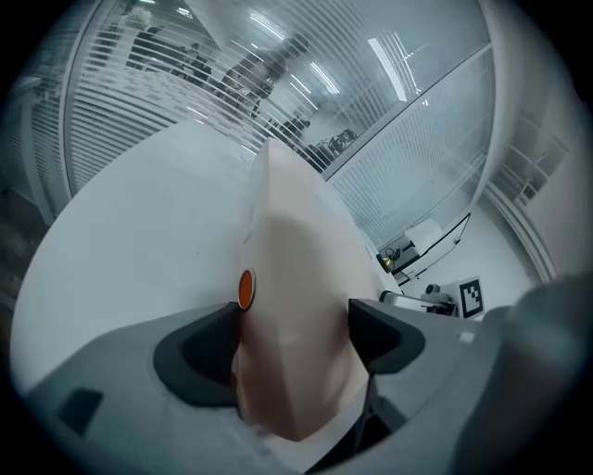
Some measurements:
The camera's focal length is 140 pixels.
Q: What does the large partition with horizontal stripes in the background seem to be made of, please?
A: Glass, with striped frosting
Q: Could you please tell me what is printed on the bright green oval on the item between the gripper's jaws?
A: The oval is actually orange rather than green, and no printing can be made out on it.
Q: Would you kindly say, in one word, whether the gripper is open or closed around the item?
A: Closed
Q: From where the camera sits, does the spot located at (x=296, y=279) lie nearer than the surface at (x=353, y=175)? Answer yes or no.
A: Yes.
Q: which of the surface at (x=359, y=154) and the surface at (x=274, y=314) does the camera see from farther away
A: The surface at (x=359, y=154).
